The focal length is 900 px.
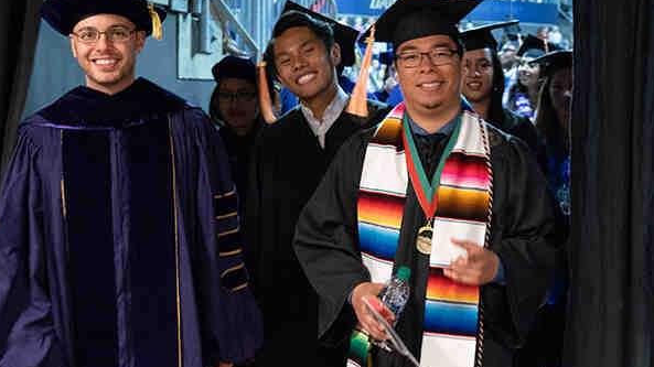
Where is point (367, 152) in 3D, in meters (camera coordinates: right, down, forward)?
(0.12, -0.09, 2.68)

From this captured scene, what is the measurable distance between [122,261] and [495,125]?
1891 mm

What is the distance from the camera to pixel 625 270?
110 inches

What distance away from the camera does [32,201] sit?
8.77 feet

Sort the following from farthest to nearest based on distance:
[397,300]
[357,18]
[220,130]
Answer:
[357,18] → [220,130] → [397,300]

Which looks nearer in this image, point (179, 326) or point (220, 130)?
point (179, 326)

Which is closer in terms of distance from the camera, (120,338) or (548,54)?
(120,338)

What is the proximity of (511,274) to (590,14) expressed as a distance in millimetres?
900

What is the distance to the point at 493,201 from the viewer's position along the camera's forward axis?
257cm

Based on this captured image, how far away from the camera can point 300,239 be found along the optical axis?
275cm

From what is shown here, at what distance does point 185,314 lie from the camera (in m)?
2.79

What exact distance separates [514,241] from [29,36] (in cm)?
183

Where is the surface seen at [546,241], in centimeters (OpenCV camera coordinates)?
(62, 17, 259)

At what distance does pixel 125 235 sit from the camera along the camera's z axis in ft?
8.90

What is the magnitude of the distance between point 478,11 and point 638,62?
1600cm

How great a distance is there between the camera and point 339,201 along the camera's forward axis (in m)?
2.73

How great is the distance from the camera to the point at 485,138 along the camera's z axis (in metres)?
2.60

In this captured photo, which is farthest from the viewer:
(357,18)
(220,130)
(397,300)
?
(357,18)

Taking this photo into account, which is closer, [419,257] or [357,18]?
[419,257]

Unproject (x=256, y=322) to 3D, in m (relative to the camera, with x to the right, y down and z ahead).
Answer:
(-0.23, 0.46, 2.96)

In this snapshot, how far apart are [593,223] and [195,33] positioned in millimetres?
4133

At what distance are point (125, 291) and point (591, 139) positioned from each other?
1.51 metres

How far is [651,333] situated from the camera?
9.13 ft
